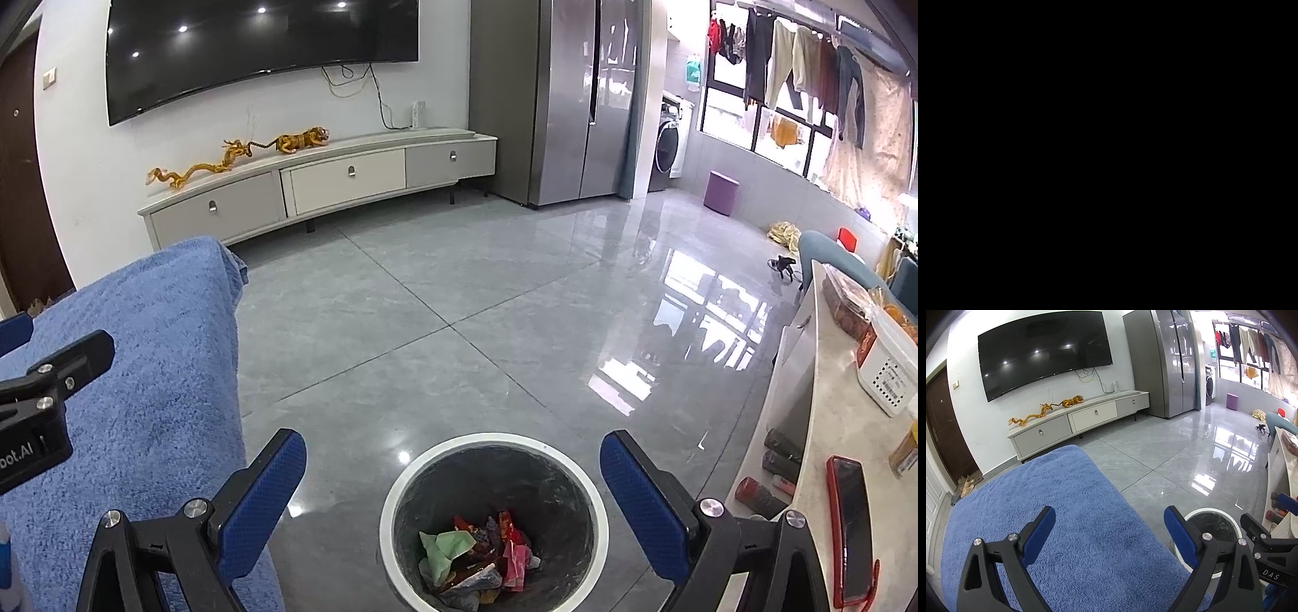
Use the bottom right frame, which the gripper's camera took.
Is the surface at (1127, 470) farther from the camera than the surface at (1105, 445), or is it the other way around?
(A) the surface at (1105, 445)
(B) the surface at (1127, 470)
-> (A)
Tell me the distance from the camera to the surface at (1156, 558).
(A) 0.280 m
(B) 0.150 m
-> (B)
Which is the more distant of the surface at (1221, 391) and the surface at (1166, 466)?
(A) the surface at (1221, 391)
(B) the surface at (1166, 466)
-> (A)
